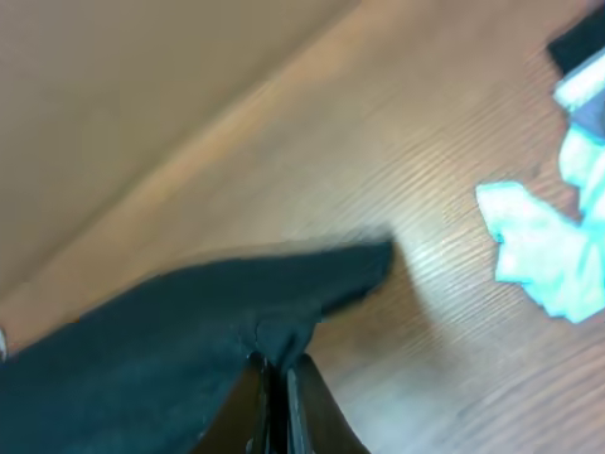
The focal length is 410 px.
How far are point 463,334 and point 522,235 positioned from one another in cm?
12.6

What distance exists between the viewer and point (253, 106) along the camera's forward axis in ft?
2.18

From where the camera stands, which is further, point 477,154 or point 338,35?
point 338,35

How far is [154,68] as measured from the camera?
0.57 m

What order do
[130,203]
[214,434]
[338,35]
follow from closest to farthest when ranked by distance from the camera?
1. [214,434]
2. [338,35]
3. [130,203]

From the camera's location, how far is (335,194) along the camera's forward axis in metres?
0.57

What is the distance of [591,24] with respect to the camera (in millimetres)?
486

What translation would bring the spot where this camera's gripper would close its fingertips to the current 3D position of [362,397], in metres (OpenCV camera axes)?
(0.075, 0.165, 0.386)

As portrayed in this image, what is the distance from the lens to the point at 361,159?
22.34 inches

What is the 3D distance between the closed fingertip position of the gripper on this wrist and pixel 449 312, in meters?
0.42

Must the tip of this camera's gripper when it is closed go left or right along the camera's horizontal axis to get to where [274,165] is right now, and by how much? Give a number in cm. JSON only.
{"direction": "left", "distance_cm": 3.8}

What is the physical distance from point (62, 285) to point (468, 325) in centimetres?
66.3

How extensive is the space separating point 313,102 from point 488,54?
242 mm

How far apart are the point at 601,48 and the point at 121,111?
616 millimetres

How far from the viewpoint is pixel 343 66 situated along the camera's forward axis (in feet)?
2.04

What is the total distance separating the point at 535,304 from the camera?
17.58 inches

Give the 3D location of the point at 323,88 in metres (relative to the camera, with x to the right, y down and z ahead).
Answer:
(0.031, -0.210, 0.624)

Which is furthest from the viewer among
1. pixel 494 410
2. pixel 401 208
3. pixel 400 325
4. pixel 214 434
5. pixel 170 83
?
pixel 170 83

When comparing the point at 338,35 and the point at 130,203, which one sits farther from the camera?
the point at 130,203

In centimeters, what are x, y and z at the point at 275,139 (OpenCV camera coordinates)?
(-4.3, -13.5, 63.0)

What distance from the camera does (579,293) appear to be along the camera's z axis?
419mm

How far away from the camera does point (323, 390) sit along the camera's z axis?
0.240ft

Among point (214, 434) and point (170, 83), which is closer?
point (214, 434)

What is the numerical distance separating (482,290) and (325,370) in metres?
0.20

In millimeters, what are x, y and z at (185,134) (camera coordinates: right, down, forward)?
(-201, -159, 689)

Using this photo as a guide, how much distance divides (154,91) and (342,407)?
50.8 cm

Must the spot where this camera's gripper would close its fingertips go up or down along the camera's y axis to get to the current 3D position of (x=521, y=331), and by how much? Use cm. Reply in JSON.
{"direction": "down", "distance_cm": 7.5}
